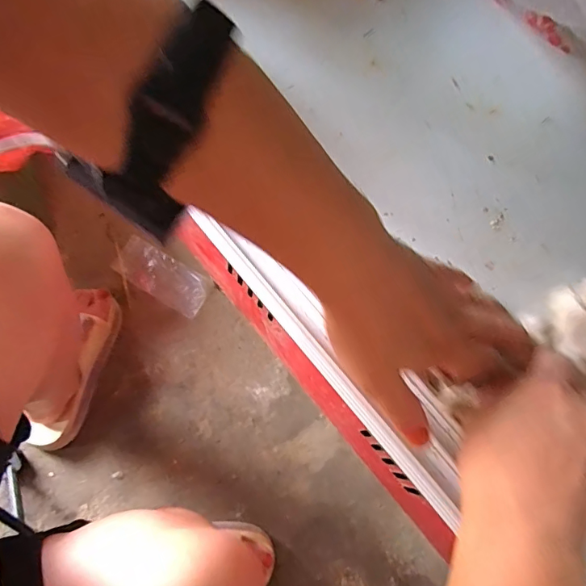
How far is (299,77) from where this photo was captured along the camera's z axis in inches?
15.46

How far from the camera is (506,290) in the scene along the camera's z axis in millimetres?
366

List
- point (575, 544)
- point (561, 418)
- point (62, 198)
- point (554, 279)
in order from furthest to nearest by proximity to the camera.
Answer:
point (62, 198) → point (554, 279) → point (561, 418) → point (575, 544)

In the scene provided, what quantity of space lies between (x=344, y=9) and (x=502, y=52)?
0.142 m

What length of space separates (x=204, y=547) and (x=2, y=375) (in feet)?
0.704

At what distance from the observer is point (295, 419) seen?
721mm

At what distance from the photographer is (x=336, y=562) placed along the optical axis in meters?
0.657

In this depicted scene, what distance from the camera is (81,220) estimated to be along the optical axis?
0.816 meters

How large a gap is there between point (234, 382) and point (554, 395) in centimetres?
53.2

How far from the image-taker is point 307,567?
654mm

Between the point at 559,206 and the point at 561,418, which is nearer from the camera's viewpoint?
the point at 561,418

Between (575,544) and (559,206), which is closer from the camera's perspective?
(575,544)

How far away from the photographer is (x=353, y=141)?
1.276ft

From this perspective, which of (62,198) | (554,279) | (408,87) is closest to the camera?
(554,279)

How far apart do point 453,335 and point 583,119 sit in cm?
25.6

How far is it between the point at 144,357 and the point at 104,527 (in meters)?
0.421

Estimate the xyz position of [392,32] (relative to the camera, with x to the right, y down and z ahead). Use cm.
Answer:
(8.5, -22.3, 42.0)

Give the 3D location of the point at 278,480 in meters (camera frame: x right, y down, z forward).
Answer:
(-0.023, 0.294, 0.698)

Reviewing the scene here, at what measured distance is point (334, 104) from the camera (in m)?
0.393

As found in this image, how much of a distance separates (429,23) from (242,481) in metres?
0.628

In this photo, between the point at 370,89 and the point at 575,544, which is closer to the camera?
the point at 575,544

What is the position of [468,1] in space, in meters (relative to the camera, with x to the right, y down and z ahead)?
(0.154, -0.256, 0.437)

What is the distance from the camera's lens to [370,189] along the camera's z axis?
0.381m
